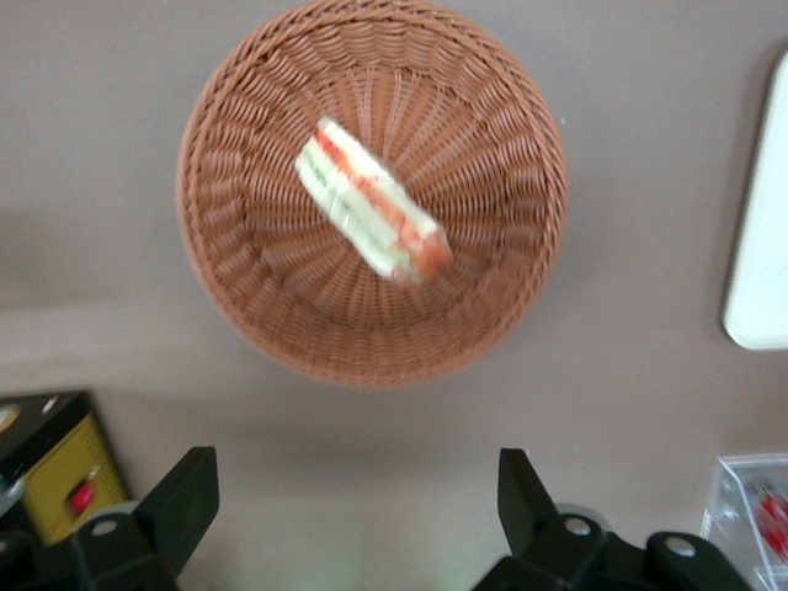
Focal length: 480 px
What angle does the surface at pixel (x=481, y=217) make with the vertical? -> 86°
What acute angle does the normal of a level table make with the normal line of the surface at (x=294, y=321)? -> 62°
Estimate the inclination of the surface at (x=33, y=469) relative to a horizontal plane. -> 88°
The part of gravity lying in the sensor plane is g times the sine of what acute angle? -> 21°
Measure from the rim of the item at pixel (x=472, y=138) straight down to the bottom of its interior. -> 47 mm
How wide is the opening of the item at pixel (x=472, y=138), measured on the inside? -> 275 mm
